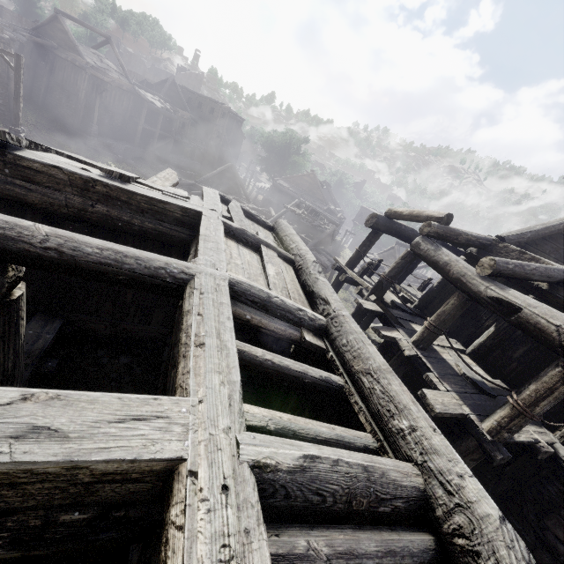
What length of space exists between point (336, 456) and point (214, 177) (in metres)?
32.4

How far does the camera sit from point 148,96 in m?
31.1

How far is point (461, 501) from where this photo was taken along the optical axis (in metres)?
2.21

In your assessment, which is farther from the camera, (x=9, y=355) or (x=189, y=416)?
(x=9, y=355)

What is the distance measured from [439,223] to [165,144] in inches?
1580

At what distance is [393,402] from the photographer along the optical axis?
117 inches

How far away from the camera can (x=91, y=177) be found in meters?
4.58

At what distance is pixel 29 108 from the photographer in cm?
2664

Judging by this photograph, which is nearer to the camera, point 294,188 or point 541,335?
point 541,335

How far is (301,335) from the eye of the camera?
3934 mm

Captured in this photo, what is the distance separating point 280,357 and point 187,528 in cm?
193

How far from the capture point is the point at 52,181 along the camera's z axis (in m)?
4.50

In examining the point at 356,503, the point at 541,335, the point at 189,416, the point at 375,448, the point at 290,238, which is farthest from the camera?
the point at 290,238

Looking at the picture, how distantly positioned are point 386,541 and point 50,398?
91.2 inches

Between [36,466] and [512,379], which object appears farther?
[512,379]

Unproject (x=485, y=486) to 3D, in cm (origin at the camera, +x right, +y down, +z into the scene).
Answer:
(481, 485, 668)

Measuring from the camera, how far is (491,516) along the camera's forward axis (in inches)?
83.1

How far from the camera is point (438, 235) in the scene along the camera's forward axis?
7.85m

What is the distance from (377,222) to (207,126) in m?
42.7

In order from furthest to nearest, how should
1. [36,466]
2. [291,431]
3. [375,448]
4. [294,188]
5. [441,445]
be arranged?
[294,188] → [375,448] → [441,445] → [291,431] → [36,466]

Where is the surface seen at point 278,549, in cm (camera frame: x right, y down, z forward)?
(-2, 145, 153)

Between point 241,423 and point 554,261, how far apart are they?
1239cm

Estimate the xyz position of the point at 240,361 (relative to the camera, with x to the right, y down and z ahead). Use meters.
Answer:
(-0.42, 0.80, 2.83)
